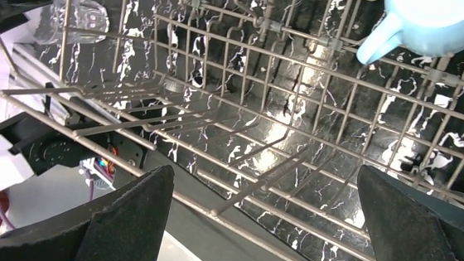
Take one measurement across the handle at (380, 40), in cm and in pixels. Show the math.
Physical span ~ 2.1 cm
Edge pixels: (371, 32), (391, 50)
Span in pixels = sqrt((391 - 371)**2 + (50 - 32)**2) = 27 px
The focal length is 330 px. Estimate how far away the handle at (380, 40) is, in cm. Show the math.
Distance = focal length * physical span / span in pixels = 330 * 2.1 / 27 = 25.7 cm
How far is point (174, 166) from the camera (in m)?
0.516
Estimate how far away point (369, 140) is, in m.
0.372
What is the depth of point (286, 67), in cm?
40.8
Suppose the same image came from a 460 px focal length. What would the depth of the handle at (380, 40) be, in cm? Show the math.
Distance = focal length * physical span / span in pixels = 460 * 2.1 / 27 = 35.8 cm
